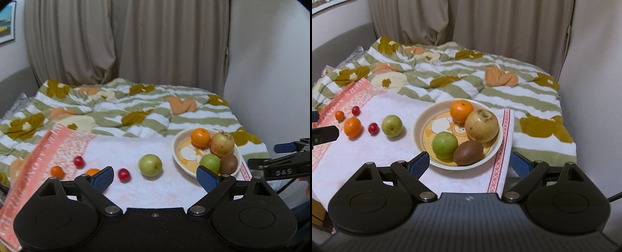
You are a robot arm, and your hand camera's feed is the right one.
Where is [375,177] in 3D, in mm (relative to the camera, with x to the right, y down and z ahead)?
(-53, 33, 65)

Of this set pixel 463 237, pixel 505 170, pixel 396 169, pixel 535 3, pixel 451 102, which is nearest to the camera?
pixel 463 237

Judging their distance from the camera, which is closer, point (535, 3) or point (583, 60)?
point (583, 60)

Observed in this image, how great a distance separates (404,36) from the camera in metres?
1.280

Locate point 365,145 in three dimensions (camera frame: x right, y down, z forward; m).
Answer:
(-0.263, 0.068, 0.297)

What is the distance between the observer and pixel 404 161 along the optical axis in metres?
0.096

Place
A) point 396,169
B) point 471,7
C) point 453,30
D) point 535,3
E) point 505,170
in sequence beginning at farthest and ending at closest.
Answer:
point 453,30 > point 471,7 > point 535,3 > point 505,170 > point 396,169

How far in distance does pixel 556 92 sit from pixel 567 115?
218 millimetres

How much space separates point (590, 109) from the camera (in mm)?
576

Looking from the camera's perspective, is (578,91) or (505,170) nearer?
(505,170)

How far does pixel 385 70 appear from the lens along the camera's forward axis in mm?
885

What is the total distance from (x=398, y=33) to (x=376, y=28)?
36.8 centimetres

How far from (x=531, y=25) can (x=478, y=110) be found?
118.9cm

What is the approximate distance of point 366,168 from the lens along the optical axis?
0.240 ft

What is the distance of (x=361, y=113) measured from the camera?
37.8 cm

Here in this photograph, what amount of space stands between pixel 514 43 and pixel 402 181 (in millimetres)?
1420

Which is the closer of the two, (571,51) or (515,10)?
(571,51)

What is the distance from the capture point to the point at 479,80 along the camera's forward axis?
0.798 meters

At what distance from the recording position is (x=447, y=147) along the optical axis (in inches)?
10.41

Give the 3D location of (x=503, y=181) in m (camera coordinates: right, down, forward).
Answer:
(0.067, 0.119, 0.253)

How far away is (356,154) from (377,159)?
72 mm

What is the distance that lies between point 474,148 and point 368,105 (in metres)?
0.391

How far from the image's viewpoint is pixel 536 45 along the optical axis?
1138 mm
